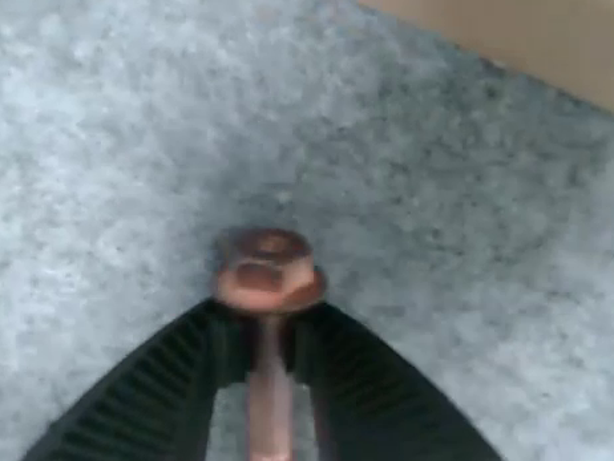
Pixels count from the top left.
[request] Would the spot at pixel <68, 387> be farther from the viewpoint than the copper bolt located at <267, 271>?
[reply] Yes
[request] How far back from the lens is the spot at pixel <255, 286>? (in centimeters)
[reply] About 11.8cm
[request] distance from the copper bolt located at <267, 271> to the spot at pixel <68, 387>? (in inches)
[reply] About 3.2in
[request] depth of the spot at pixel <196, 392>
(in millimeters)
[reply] About 102mm
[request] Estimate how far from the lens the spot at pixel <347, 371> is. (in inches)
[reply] About 4.1in
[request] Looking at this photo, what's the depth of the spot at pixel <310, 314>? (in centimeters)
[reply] About 12.3cm
